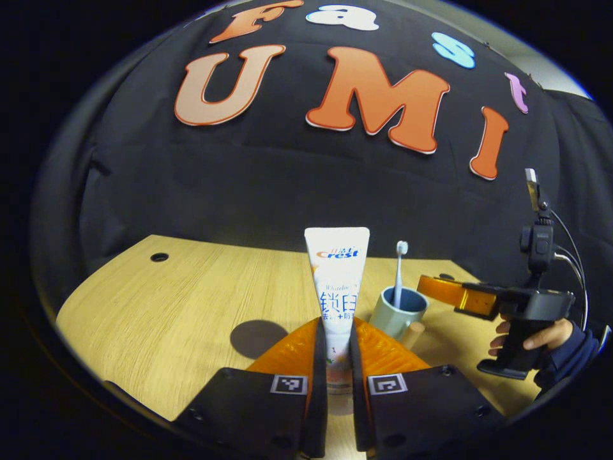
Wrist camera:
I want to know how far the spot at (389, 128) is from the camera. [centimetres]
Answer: 50.9 cm, roughly.
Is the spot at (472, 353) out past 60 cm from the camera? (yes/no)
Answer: no
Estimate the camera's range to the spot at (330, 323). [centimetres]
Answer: I'd estimate 11.4 cm.
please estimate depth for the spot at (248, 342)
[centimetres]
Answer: The camera is 29.6 cm from the spot at (248, 342).
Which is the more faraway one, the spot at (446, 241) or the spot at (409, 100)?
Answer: The spot at (446, 241).
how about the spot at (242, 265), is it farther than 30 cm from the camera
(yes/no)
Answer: yes
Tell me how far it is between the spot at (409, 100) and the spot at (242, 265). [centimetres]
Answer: Estimated: 77.0 cm.
